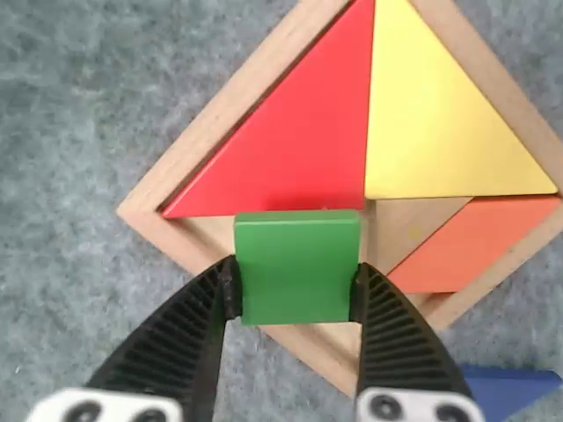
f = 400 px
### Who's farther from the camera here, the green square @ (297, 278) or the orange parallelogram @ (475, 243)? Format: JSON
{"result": "orange parallelogram"}

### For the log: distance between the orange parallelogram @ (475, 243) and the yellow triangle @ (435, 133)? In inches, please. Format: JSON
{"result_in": 1.7}

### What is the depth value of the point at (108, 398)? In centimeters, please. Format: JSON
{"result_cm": 7.3}

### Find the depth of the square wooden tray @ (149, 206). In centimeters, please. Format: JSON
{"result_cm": 13.6}

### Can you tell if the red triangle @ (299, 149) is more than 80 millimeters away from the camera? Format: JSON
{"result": true}

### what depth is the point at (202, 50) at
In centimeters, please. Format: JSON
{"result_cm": 13.0}

